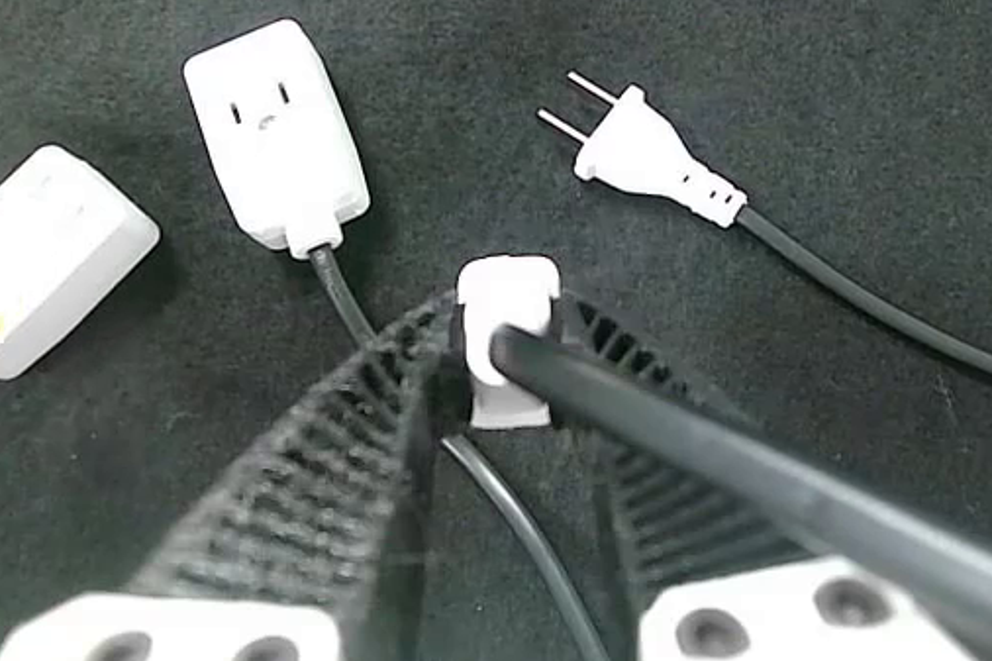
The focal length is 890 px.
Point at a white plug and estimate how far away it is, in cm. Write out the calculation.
Location: (281, 148)
Edge pixels: (214, 169), (344, 119)
Size in the image = sqrt((344 - 214)**2 + (169 - 119)**2) = 139 px
Real size ~ 3.2 cm
Depth = focal length * real size / size in the image = 890 * 3.2 / 139 = 20.5 cm
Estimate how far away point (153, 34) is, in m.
0.240
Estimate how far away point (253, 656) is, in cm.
7.3
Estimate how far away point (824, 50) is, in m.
0.222
